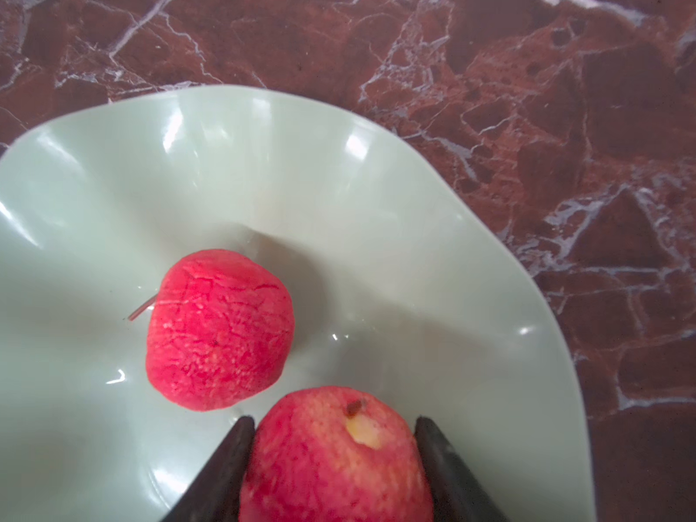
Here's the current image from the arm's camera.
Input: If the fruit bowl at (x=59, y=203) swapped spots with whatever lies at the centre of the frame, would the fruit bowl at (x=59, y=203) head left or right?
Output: Right.
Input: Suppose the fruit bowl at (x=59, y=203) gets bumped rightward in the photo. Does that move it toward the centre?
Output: Yes.
